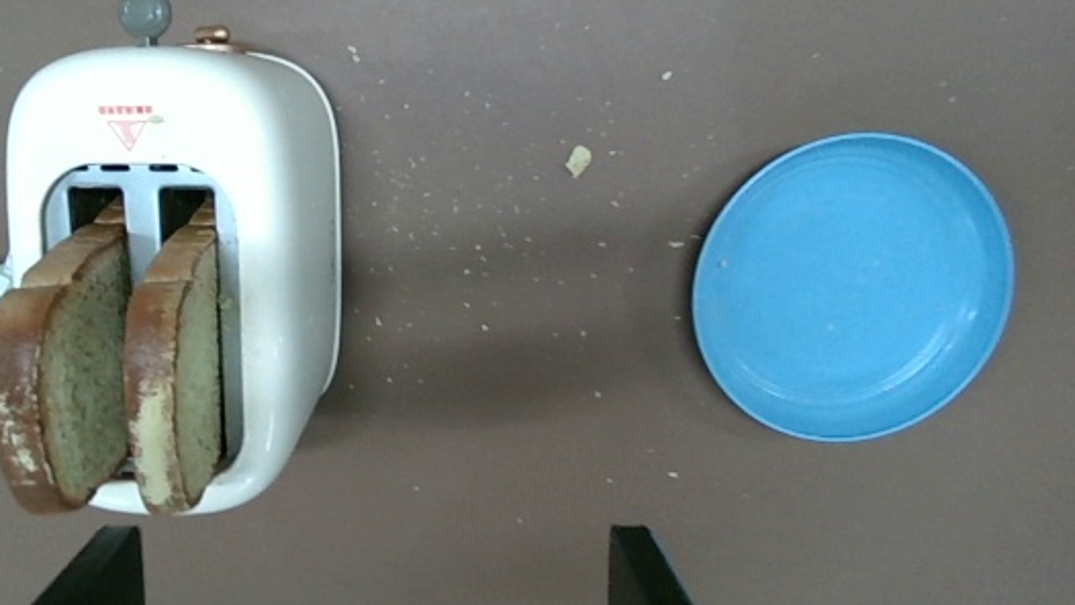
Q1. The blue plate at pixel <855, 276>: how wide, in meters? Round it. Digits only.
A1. 0.20

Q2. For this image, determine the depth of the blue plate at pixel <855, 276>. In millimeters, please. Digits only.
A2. 508

